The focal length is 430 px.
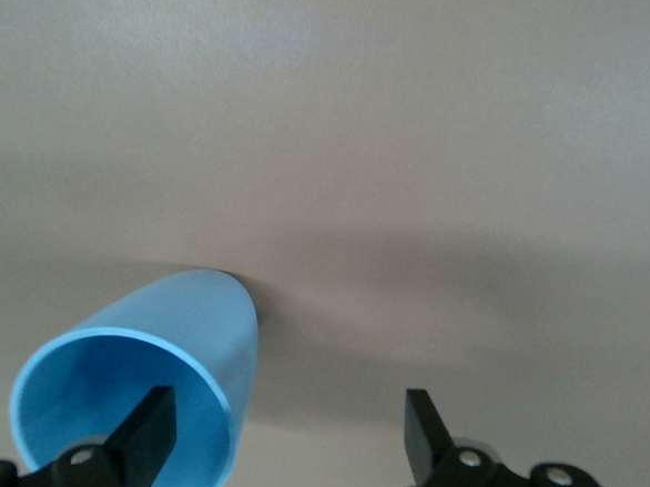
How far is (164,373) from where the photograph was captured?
0.713 feet

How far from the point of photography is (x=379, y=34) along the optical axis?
20.8cm

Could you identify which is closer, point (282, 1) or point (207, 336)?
point (207, 336)

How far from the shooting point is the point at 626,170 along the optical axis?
0.221 m

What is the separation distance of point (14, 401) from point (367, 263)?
164mm

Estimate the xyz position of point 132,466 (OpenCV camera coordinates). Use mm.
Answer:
(-53, 62, 117)

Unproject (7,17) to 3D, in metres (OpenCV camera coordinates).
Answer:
(-0.156, -0.111, 0.209)

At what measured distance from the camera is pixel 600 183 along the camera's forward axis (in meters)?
0.223

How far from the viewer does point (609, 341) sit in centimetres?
24.4

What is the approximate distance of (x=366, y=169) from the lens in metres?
0.223

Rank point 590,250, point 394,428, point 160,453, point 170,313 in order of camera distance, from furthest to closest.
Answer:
point 394,428, point 590,250, point 170,313, point 160,453

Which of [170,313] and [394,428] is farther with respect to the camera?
[394,428]

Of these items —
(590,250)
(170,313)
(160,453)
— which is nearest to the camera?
(160,453)

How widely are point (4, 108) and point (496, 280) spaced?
275 millimetres

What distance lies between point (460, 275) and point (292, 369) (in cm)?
11.1

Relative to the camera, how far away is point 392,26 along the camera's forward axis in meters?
0.207

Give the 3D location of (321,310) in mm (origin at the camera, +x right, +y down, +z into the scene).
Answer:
(-2, 38, 242)

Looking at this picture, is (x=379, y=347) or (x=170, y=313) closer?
(x=170, y=313)

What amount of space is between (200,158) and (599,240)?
217mm

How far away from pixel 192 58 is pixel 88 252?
120 mm

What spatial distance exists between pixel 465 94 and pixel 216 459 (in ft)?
0.650

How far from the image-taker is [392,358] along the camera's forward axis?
0.248 meters

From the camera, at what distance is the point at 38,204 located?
23.0 cm
